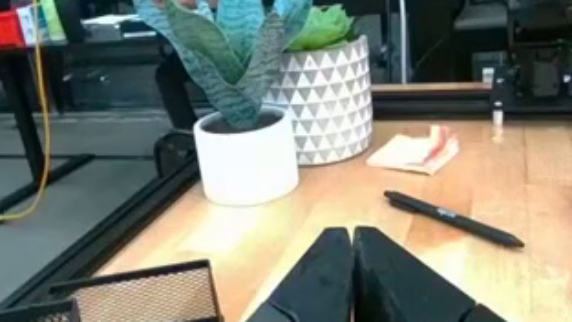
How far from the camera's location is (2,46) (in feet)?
7.832

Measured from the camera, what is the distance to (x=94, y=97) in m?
3.992

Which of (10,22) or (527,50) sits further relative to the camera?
(10,22)

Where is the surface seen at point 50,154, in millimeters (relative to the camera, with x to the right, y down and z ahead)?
(-1380, -38, 3468)

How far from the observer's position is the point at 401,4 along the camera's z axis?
103.1cm

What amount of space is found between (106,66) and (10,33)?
153.2 cm

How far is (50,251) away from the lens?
2381mm

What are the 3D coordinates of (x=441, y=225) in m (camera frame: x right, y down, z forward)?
(0.132, 0.055, 0.502)

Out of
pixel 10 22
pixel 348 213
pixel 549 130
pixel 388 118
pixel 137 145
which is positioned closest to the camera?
pixel 348 213

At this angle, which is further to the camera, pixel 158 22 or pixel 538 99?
pixel 538 99

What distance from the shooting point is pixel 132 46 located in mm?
2259

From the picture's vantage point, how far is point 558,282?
16.05 inches

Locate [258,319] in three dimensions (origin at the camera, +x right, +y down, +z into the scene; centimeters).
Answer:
(-0.3, 1.9, 7.0)

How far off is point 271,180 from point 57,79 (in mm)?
3800

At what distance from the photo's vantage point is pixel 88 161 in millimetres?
3334

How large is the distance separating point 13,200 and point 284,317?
315.2cm

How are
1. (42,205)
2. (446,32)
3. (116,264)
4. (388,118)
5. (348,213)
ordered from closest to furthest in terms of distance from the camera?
(116,264), (348,213), (388,118), (446,32), (42,205)

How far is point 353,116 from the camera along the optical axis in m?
0.651

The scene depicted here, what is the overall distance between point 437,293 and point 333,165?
22.81 inches

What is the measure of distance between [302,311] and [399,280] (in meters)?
0.018

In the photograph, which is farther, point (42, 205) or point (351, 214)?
point (42, 205)

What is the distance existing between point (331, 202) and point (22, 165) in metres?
3.241

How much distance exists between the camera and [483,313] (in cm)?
7.1
